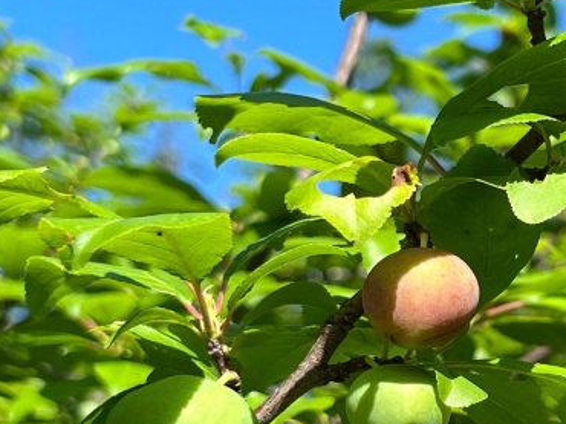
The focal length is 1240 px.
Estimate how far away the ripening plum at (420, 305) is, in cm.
25.4
